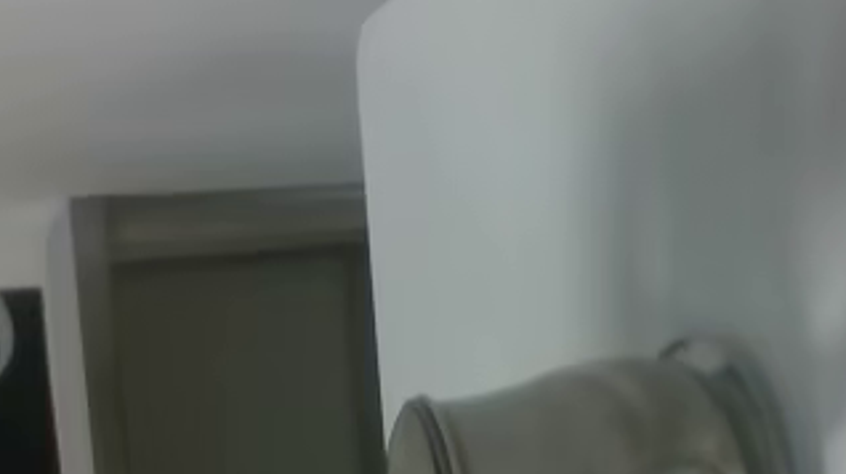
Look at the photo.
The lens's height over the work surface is 21 centimeters.
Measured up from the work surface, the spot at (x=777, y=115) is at 0 centimeters.
